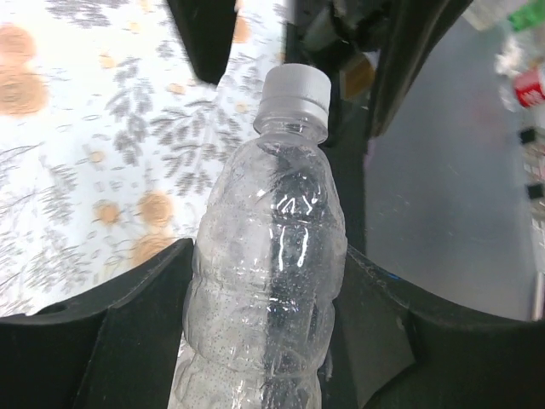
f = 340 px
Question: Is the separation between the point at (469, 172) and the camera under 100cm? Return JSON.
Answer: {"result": true}

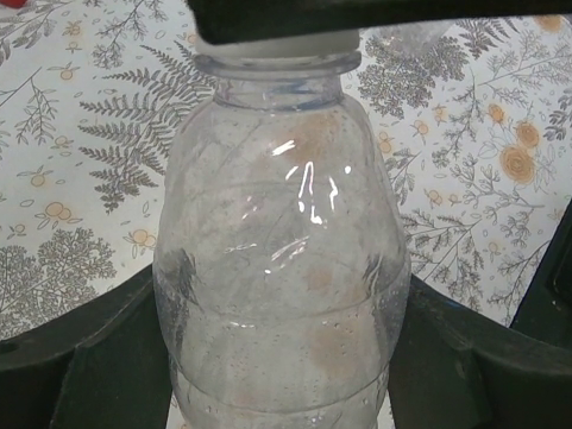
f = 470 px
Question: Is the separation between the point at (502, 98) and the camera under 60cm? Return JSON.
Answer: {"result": true}

